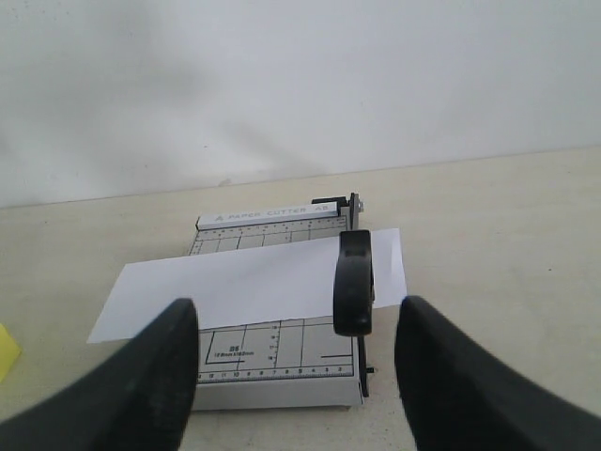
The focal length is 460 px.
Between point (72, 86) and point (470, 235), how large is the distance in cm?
53.3

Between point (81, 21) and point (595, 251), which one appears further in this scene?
point (81, 21)

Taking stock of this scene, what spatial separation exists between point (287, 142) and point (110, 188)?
0.289 meters

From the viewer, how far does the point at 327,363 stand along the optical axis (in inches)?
13.86

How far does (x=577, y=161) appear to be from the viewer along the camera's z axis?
1.902 feet

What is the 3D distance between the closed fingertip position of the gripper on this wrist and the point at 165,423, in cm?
3.9

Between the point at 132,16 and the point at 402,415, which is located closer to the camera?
the point at 402,415

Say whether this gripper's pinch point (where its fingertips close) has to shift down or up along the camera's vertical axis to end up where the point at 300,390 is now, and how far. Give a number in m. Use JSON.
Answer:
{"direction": "down", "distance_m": 0.108}

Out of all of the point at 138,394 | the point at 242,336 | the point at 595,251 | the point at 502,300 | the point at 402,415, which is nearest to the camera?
the point at 138,394

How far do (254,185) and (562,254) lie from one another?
0.397 meters

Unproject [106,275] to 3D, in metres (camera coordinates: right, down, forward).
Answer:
(-0.229, 0.084, 0.553)

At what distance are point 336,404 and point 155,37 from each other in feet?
1.521

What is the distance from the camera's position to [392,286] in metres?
0.458

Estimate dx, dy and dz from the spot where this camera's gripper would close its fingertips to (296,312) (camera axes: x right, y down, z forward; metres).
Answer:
(-0.002, 0.061, 0.281)

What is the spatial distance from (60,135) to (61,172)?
0.211 ft

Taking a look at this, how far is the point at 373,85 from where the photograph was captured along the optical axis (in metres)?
0.580

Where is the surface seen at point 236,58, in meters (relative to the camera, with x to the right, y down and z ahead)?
(-0.078, -0.181, 0.576)

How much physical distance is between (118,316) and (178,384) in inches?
14.73

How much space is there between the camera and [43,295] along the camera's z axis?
543mm

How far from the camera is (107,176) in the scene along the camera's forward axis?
0.698 meters

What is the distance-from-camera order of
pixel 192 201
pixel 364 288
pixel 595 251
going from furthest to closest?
pixel 192 201, pixel 595 251, pixel 364 288

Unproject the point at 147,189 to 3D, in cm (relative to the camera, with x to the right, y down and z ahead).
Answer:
(-23.0, -2.4, 70.5)

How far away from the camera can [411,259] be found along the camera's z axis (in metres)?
0.484

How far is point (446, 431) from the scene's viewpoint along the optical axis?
87mm

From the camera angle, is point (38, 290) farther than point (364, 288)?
Yes

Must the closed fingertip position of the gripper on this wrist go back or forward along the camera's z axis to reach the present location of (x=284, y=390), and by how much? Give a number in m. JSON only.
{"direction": "forward", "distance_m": 0.232}

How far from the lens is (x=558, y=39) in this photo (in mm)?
532
